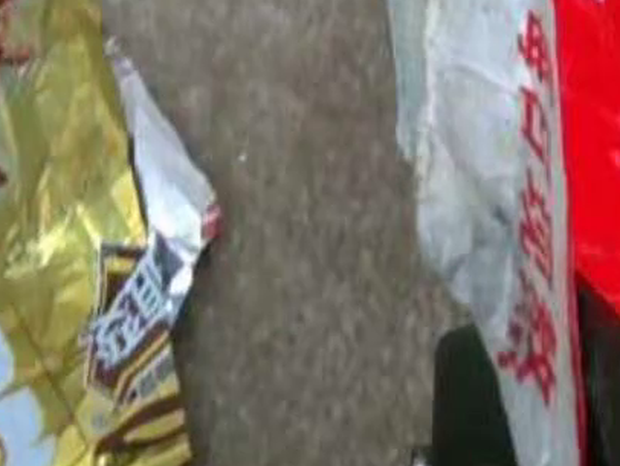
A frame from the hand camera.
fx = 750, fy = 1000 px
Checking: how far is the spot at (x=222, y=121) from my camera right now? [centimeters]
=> 17.7 centimeters.
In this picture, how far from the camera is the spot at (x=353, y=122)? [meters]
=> 0.173 meters, roughly.
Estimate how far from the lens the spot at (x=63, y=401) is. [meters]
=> Roughly 0.154 meters.
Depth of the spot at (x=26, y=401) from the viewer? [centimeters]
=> Around 15.5 centimeters.
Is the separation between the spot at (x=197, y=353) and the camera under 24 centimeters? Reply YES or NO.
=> YES
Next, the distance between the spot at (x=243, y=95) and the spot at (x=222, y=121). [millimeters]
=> I get 7 millimeters.
